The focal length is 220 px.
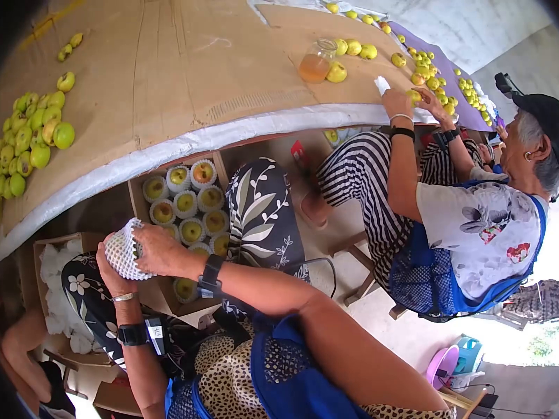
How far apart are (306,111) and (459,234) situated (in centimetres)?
41.0

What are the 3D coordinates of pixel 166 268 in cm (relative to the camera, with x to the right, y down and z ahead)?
(-17.0, 8.6, 28.0)

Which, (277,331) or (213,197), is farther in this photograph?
(213,197)

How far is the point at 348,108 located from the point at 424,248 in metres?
0.398

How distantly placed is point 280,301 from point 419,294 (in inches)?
15.14

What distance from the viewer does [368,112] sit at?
50.8 centimetres

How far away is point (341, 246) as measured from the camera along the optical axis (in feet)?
2.709

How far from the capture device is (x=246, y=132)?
1.306 ft

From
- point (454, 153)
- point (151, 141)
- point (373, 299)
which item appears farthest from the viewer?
point (373, 299)

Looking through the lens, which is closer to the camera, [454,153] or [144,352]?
[144,352]

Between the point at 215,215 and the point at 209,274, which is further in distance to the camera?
the point at 215,215

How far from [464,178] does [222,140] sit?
76.0 centimetres

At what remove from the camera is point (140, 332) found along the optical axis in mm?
250

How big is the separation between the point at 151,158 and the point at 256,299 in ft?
1.020

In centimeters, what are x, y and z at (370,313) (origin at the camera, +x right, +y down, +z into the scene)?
(41.4, 47.4, 83.4)

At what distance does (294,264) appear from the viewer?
34.9 centimetres

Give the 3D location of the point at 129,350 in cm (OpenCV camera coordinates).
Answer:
(-24.9, 22.3, 22.4)

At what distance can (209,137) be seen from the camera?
0.379m

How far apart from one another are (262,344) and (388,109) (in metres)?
0.593

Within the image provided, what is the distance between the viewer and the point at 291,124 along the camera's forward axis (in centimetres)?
42.9

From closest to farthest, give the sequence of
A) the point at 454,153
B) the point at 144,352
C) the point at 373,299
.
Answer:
the point at 144,352 < the point at 454,153 < the point at 373,299

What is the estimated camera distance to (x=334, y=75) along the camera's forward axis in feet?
1.517

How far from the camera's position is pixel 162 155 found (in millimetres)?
353
